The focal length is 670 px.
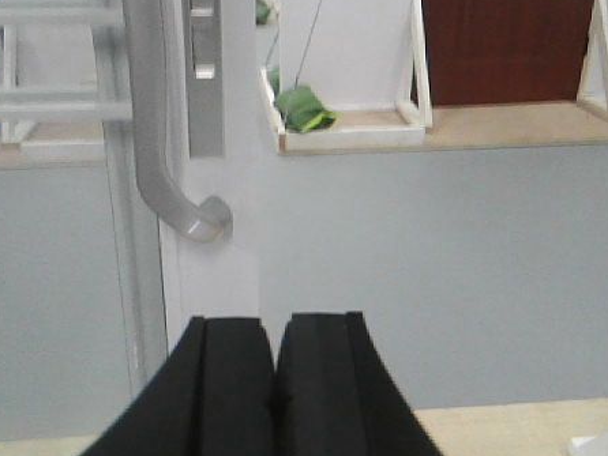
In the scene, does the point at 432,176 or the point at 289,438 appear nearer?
the point at 289,438

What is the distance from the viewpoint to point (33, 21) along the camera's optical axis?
45.8cm

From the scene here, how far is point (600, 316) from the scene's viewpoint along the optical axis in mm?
1721

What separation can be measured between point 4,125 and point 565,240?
6.116ft

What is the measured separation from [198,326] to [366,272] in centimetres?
175.6

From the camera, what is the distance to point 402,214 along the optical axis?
2.190 meters

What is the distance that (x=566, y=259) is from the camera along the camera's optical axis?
1.965m

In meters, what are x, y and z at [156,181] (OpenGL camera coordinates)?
(-0.100, 0.031, -0.451)

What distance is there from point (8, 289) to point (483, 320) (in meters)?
1.317

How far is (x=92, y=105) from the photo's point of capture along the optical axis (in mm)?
478

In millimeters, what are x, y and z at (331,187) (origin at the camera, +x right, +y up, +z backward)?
(98, 143, -2369)

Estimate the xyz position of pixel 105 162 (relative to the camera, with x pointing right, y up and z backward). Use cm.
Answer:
(-15.0, 4.9, -50.3)

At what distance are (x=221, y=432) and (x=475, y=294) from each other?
176.0 cm

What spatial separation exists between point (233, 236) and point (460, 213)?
1.763 meters

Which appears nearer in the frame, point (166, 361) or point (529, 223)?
point (166, 361)

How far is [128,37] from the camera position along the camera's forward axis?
443 mm

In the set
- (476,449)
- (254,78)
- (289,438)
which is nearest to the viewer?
(289,438)

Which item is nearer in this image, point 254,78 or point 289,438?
point 289,438

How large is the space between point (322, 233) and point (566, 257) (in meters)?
0.697

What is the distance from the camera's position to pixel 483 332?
163.5cm

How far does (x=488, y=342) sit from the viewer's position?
63.08 inches

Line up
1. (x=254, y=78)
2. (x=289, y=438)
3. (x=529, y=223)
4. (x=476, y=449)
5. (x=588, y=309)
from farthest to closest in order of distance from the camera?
(x=529, y=223), (x=588, y=309), (x=476, y=449), (x=254, y=78), (x=289, y=438)

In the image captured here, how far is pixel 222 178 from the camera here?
20.09 inches
